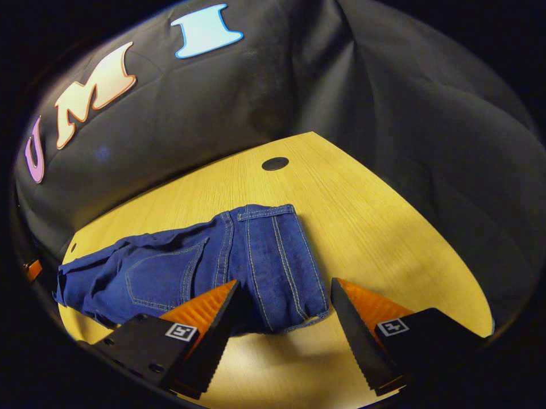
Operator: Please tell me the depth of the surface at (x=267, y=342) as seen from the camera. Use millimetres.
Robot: Approx. 118 millimetres.
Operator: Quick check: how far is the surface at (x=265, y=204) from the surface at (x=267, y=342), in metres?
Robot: Approx. 0.212 metres.
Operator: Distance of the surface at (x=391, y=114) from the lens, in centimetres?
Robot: Approx. 42.7 centimetres.
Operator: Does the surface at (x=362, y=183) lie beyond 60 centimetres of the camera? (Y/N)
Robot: N.
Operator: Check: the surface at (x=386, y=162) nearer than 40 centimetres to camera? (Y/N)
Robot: N.
